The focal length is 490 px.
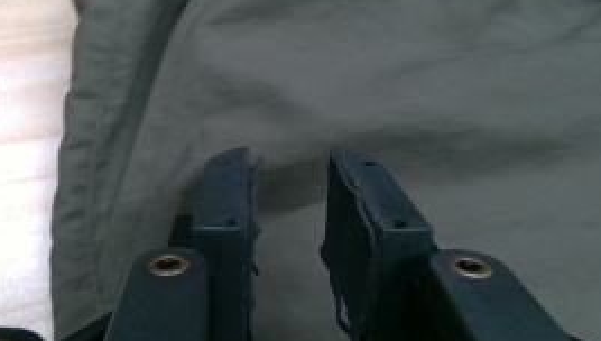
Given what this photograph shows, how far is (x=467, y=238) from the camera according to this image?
14.4cm

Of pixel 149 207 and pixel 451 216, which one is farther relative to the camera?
pixel 451 216

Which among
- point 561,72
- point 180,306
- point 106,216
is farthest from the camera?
point 561,72

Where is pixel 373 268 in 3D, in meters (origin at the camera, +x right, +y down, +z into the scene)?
(0.011, 0.015, 0.078)

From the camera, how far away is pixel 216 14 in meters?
0.164

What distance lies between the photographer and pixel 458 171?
0.528ft

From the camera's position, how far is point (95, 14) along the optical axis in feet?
0.504

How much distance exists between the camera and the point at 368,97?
16.2 cm

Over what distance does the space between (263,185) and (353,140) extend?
0.115 ft

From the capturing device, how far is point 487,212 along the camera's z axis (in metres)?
0.153

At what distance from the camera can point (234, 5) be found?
167mm

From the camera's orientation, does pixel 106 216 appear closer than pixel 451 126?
Yes

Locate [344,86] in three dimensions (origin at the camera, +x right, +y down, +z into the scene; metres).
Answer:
(0.014, -0.028, 0.163)

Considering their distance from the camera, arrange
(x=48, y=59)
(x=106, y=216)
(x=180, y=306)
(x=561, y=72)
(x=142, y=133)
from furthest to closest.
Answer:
1. (x=561, y=72)
2. (x=48, y=59)
3. (x=142, y=133)
4. (x=106, y=216)
5. (x=180, y=306)

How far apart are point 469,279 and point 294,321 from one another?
4.7cm

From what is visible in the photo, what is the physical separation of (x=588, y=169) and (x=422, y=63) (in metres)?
0.066

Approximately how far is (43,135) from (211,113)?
0.166ft

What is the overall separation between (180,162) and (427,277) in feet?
0.246

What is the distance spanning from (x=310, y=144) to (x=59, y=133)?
74mm

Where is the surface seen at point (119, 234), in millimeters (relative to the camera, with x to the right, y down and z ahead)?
(-41, 14, 106)

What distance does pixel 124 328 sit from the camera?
0.058 meters

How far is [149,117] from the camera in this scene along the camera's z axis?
0.135 metres

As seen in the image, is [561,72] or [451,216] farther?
[561,72]
